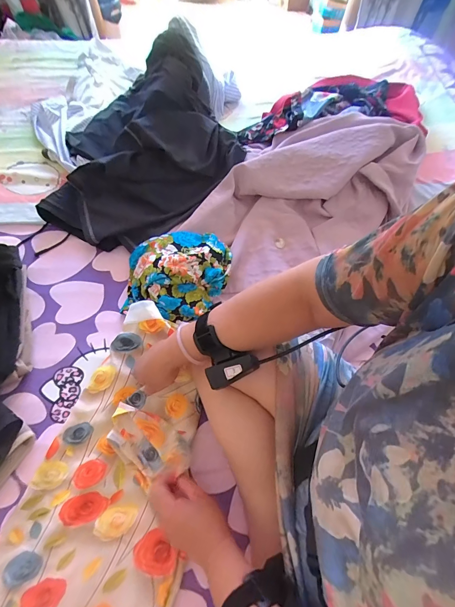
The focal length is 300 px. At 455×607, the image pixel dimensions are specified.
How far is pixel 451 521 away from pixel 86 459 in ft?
1.608

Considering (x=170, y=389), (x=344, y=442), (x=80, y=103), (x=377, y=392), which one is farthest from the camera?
(x=80, y=103)

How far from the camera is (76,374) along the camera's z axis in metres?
0.554

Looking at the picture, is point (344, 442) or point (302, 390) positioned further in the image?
point (302, 390)

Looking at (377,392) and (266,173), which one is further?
(266,173)

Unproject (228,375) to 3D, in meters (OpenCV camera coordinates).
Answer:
(0.002, 0.096, 0.402)

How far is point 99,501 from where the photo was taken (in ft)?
1.535

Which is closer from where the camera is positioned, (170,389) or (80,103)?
(170,389)

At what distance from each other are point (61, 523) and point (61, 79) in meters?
1.281

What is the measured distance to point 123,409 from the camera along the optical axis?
0.499 meters

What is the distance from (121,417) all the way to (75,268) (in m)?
0.347

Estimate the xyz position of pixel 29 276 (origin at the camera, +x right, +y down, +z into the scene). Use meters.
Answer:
(-0.422, -0.057, 0.647)

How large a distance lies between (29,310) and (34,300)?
0.024 m

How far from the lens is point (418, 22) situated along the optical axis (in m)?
1.220

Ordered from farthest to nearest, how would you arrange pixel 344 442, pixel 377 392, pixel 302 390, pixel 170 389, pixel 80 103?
pixel 80 103
pixel 170 389
pixel 302 390
pixel 344 442
pixel 377 392

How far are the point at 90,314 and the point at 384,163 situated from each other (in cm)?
68.3

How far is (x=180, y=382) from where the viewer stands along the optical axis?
520mm

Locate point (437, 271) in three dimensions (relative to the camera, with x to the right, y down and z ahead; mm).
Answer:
(153, -23, 221)

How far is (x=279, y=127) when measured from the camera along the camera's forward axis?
78.0 cm

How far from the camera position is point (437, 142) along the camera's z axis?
0.803 metres

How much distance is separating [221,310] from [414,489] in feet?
0.865

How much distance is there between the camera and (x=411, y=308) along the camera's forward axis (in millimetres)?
253

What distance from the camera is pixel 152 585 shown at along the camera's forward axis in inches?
16.58
